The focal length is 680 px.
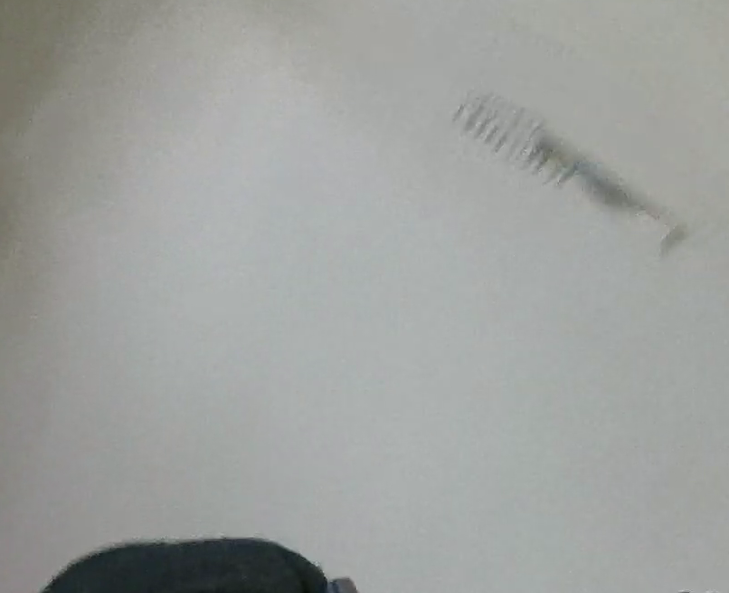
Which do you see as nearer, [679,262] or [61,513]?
[61,513]

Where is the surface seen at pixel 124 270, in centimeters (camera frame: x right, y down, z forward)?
(-20.6, -2.8, 56.2)

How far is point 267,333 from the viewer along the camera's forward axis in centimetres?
56.7

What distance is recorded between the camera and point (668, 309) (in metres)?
0.611

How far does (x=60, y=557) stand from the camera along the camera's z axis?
1.701 ft

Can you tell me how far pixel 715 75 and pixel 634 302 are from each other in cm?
29.7

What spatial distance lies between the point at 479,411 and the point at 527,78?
32.5cm

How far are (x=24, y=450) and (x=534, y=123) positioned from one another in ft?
1.817

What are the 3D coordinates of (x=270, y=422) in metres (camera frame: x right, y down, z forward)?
(-0.079, 0.105, 0.557)

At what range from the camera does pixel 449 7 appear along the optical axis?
63.0 cm

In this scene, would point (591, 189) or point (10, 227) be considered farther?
point (591, 189)

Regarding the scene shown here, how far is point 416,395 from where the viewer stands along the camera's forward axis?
57.3 centimetres

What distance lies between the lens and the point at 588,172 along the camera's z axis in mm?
621

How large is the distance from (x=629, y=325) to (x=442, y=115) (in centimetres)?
25.8

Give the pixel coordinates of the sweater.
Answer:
[173, 585]

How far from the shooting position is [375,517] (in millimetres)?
554

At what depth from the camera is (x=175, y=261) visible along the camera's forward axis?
0.568 meters
